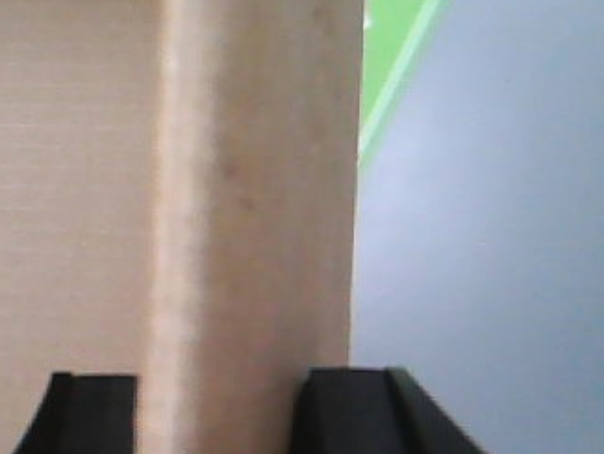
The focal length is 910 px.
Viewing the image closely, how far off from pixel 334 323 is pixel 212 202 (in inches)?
3.37

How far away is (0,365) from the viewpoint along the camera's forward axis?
323 millimetres

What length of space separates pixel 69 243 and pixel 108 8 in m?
0.09

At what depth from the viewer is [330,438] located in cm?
9.8

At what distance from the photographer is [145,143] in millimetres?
326

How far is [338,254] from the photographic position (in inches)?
6.84

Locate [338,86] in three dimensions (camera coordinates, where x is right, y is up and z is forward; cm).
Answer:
(0.6, 2.4, 15.5)

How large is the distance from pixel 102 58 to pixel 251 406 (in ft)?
0.82

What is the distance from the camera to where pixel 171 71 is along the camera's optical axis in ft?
0.28

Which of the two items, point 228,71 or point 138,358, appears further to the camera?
point 138,358

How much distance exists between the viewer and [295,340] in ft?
0.38

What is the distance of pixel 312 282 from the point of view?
0.436ft

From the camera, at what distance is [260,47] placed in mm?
93

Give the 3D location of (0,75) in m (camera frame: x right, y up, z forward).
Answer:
(-0.110, 0.056, 0.326)

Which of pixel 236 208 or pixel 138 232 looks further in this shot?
pixel 138 232

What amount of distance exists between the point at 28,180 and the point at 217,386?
258 mm

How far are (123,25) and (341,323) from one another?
17.3 cm

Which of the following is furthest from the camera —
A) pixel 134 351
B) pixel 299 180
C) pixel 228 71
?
pixel 134 351

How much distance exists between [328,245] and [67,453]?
7.1 centimetres

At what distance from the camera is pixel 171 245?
8.3cm

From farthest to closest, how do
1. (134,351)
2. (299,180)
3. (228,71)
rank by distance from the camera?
(134,351), (299,180), (228,71)

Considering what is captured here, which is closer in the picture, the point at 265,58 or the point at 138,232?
the point at 265,58

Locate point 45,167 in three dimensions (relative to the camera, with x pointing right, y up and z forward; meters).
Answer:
(-0.092, 0.021, 0.323)
